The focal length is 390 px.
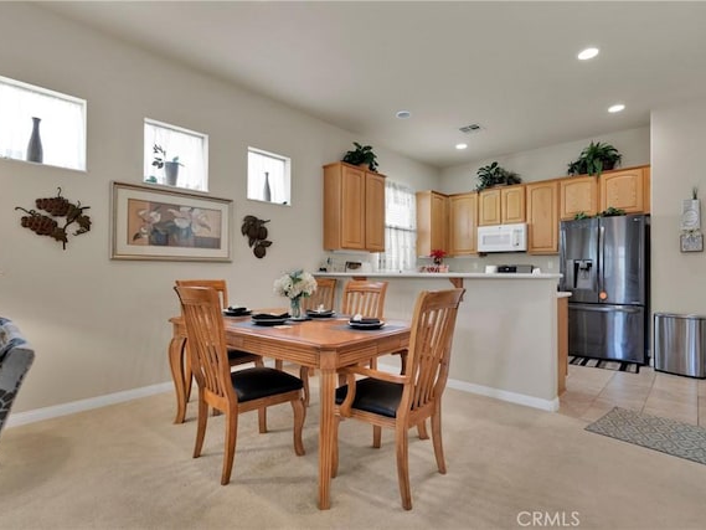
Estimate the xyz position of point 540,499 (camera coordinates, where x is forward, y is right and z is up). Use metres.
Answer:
(1.85, 0.88, -1.10)

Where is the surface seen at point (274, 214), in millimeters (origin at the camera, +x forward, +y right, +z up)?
(4399, -877, 570)

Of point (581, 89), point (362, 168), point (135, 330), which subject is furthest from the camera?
point (362, 168)

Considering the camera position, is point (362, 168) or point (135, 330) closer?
point (135, 330)

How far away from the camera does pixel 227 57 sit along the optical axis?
347 cm

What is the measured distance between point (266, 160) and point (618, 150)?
463cm

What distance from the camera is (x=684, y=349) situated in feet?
13.3

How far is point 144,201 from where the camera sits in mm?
3341

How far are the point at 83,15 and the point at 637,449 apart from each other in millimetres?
4762

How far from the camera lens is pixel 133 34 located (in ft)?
10.3

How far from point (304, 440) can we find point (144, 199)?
7.83 feet

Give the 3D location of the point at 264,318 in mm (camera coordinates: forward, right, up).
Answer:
(2490, -560, -339)

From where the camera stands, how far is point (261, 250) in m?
4.22

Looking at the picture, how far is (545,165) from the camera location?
601 centimetres

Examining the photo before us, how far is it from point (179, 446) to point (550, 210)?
5400 mm

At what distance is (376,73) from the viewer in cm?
374

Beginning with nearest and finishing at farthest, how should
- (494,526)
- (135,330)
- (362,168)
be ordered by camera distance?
(494,526) → (135,330) → (362,168)

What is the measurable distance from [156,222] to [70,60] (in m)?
1.34

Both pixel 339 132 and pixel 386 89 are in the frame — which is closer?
pixel 386 89

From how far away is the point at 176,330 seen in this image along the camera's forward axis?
9.06 ft

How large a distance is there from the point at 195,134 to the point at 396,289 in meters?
2.50

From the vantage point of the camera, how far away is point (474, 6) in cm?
278

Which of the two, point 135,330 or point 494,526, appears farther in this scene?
point 135,330
